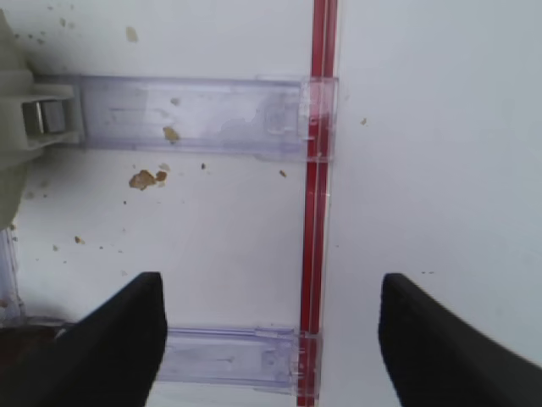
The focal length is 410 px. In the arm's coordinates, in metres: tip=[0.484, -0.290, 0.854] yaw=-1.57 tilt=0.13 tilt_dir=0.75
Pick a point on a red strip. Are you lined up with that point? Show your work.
Red strip: pixel (319, 170)
Going straight down, the gripper lands at: (287, 208)
Gap right in the picture ≈ 0.015 m
Gap up in the picture ≈ 0.020 m
Picture right, in the arm's axes = (cos(yaw), sin(yaw)) = (cos(-1.57), sin(-1.57)) = (0.001, -1.000)
Picture up, in the arm's axes = (-sin(yaw), cos(yaw)) = (1.000, 0.001)
Move = gap right * picture right + gap up * picture up = 0.015 * (0.001, -1.000) + 0.020 * (1.000, 0.001) = (0.020, -0.015) m
New position = tip + move = (0.484, -0.290) + (0.020, -0.015) = (0.504, -0.305) m
Length of the move = sqrt(0.020^2 + (-0.015)^2) = 0.025 m
Lined up (within 0.02 m)? 0.025 >= 0.02, so no
